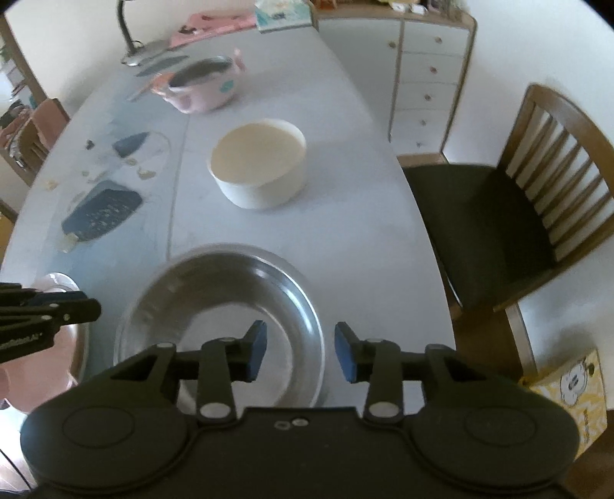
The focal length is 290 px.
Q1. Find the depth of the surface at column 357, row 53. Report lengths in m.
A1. 0.764

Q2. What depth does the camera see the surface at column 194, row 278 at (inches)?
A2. 8.7

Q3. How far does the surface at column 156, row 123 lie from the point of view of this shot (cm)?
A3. 45.7

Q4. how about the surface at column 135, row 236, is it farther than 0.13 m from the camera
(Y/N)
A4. Y.

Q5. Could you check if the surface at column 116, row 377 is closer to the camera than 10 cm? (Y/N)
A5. Y.

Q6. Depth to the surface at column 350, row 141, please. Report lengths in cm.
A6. 36.8

